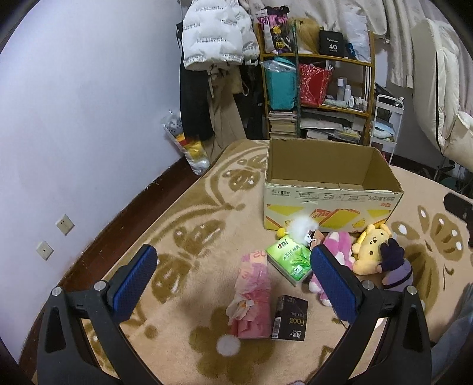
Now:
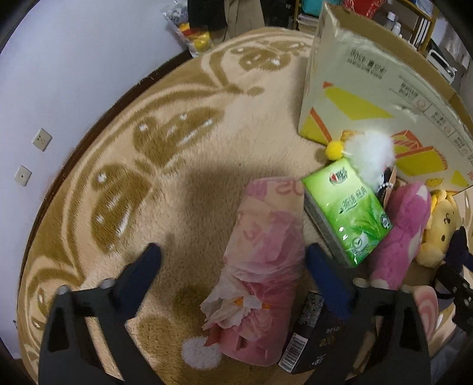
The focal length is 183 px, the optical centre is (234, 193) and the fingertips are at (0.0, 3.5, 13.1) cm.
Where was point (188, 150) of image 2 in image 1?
[210, 245]
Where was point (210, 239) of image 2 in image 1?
[227, 284]
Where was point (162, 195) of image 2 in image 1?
[200, 267]
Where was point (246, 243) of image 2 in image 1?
[243, 280]
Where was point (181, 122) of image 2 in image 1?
[202, 230]
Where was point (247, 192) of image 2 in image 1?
[241, 260]
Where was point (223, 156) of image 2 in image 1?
[228, 246]
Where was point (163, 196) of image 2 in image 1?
[201, 267]
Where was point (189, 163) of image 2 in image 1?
[212, 251]
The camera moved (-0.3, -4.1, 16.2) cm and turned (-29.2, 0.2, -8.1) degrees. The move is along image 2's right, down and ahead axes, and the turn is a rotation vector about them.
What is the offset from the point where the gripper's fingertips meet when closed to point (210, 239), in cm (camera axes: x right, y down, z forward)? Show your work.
Match in image 1: (227, 284)
Lens distortion: too large to triangulate
Depth by eye ≈ 13.9 cm
Right of the camera = (x − centre x) × depth ÷ focal length = (210 − 234) × 13.9 ÷ 183 = -1.8 cm
Down from the camera = (y − centre y) × depth ÷ focal length = (239 − 193) × 13.9 ÷ 183 = 3.5 cm
Offset = (right, down, depth) − fingertips = (-1.8, 3.5, 13.9) − (0.0, 3.5, 13.1) = (-1.8, 0.0, 0.8) cm
Between the fingers? maybe
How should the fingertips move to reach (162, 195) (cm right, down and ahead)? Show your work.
Match in image 1: (200, 267)
Lens distortion: small
With the camera's turn undone = (200, 267) rotated by (29.2, -0.2, 8.1) degrees = (198, 165)
Disparity in x = 198 − 162 = 36 px
Pixels from centre = 198 − 234 = -36 px
Depth = (focal length × move right − pixels from centre × move ahead) ÷ disparity = (183 × (-0.3) − (-36) × 16.2) ÷ 36 = (-54.9 − (-583.2)) ÷ 36 = 528.3 ÷ 36 = 14.7 cm
Right of the camera ≈ -6.0 cm
Down from the camera ≈ 0.2 cm
Offset = (right, down, depth) − fingertips = (-6.0, 0.2, 14.7) − (0.0, 3.5, 13.1) = (-6.0, -3.3, 1.6) cm
Between the fingers? no
